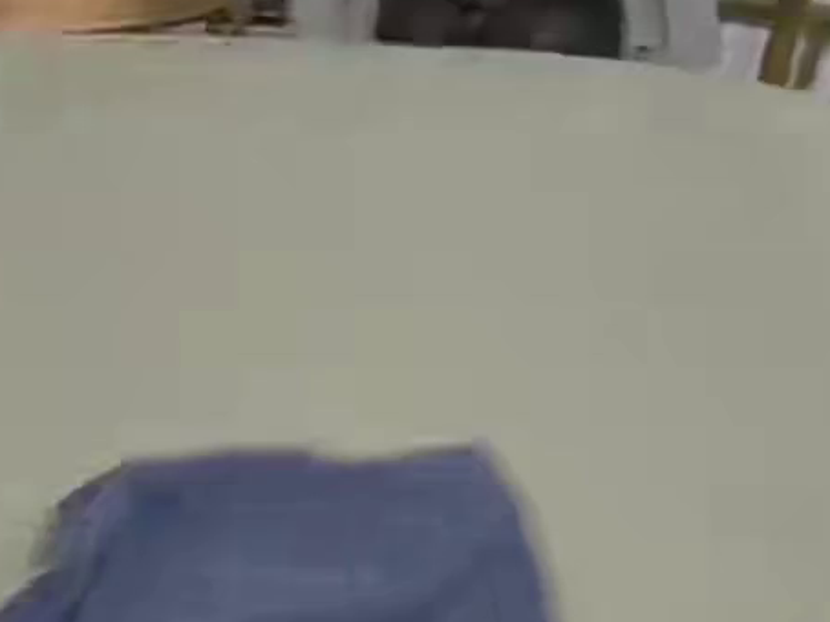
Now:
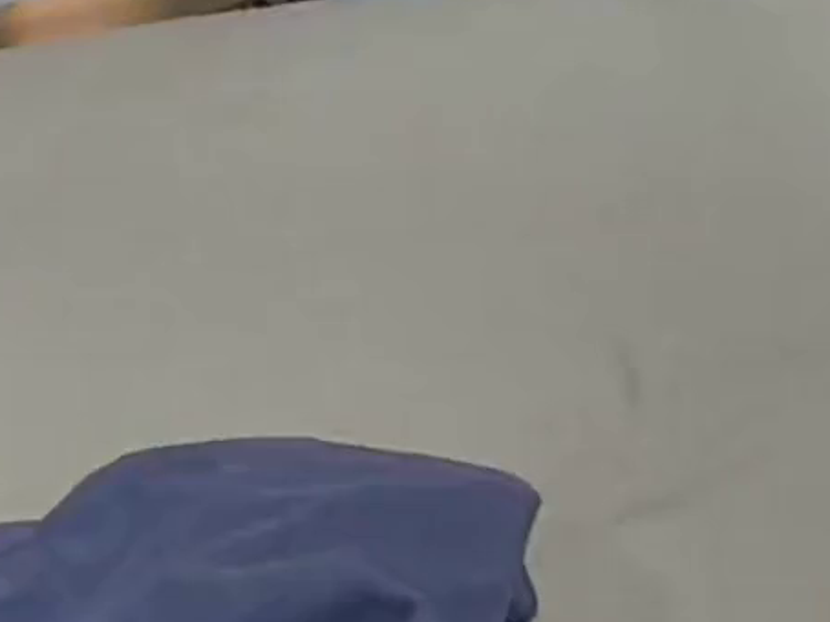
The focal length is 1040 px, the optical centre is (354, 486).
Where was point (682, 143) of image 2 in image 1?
[665, 378]
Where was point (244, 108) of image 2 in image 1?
[82, 187]
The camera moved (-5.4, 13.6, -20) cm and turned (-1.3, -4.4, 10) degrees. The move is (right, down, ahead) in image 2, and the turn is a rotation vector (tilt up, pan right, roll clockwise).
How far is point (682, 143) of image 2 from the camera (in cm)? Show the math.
Same point in image 1: (665, 378)
Lens distortion: too large to triangulate
Depth by eye: about 61.5 cm
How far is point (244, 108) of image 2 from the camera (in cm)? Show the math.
Same point in image 1: (82, 187)
Lens distortion: too large to triangulate
Depth by eye: about 77.3 cm
